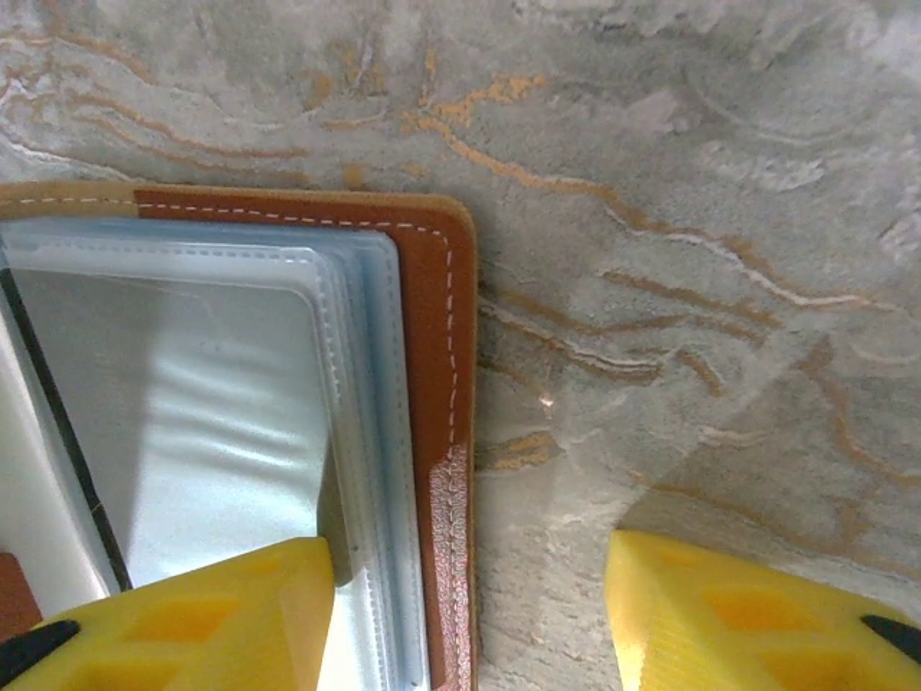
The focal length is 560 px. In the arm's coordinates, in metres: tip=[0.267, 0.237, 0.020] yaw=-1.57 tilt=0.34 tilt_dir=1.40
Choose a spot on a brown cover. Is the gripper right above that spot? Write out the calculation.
Brown cover: pixel (429, 229)
Spot straight below the gripper: (469, 556)
Error right in the image ≈ -0.004 m
Error up in the image ≈ 0.055 m
Image right, in the arm's axes = (cos(yaw), sin(yaw)) = (cos(-1.57), sin(-1.57)) = (0.001, -1.000)
Image up, in the arm's axes = (-sin(yaw), cos(yaw)) = (1.000, 0.001)
Move = error right × image right + error up × image up = -0.004 × (0.001, -1.000) + 0.055 × (1.000, 0.001) = (0.055, 0.004) m
Goal = tip + move = (0.267, 0.237) + (0.055, 0.004) = (0.322, 0.241) m
Distance to move = √(0.055² + 0.004²) = 0.055 m
Lined up (within 0.02 m)? 0.055 ≥ 0.02, so no
